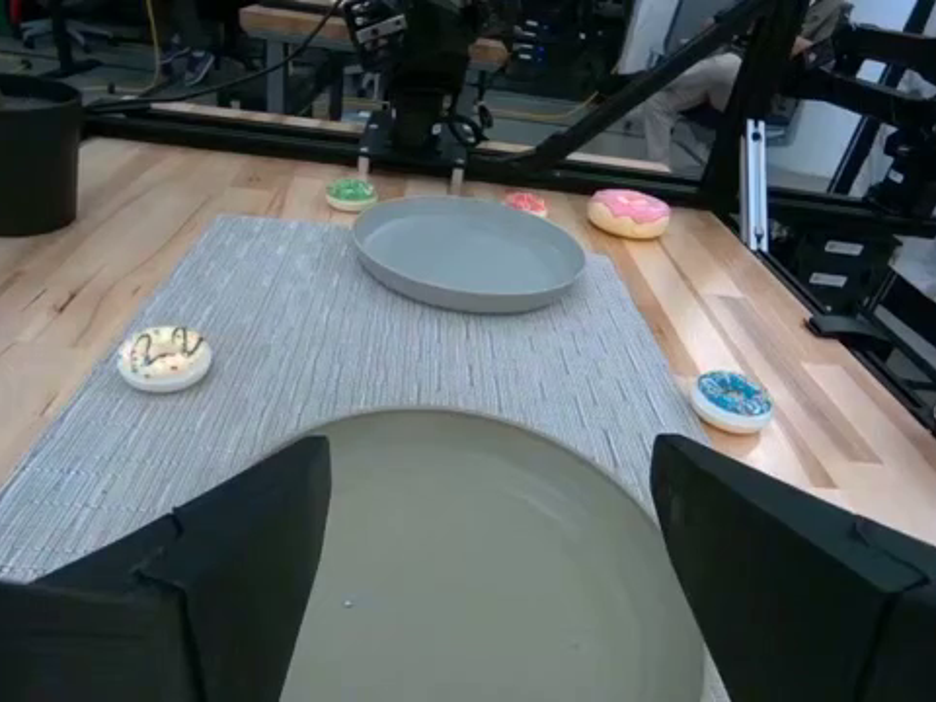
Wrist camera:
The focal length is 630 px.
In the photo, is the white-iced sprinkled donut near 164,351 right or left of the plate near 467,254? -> left
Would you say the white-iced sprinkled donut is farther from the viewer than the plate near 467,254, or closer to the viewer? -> closer
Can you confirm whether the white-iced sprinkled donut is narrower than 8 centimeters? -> yes
